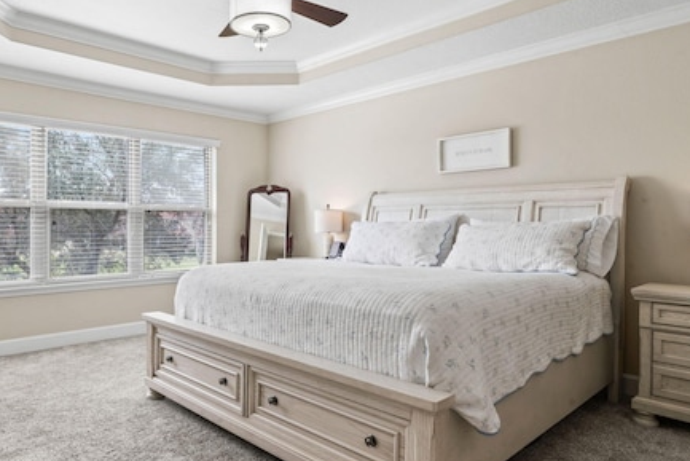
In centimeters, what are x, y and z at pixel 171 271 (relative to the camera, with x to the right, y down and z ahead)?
(-189, 45, 516)

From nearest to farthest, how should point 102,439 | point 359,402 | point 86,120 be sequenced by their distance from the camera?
point 359,402 < point 102,439 < point 86,120

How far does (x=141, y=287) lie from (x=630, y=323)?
4.17 m

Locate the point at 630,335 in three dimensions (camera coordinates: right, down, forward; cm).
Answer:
(183, 69, 351)

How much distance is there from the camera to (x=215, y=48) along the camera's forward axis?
4.18 m

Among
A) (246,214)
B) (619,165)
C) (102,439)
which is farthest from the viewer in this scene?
(246,214)

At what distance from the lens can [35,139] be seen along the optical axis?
4.09m

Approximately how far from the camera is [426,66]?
14.2 ft

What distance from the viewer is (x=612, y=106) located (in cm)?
365

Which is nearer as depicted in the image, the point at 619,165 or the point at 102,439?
the point at 102,439

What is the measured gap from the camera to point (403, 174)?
4.75m

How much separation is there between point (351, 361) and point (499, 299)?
0.70 meters

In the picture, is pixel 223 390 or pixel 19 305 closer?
pixel 223 390

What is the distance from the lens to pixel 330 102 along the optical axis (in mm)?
5314

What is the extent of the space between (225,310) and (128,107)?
121 inches

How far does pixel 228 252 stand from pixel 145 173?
52.7 inches

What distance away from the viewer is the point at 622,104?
3.61m

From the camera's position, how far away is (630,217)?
3.56 meters

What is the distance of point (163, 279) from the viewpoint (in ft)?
16.6

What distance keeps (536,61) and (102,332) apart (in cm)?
441

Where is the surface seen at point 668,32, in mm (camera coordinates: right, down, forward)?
(1997, -1238, 3437)

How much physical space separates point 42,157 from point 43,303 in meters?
1.32

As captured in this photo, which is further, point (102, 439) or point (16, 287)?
point (16, 287)
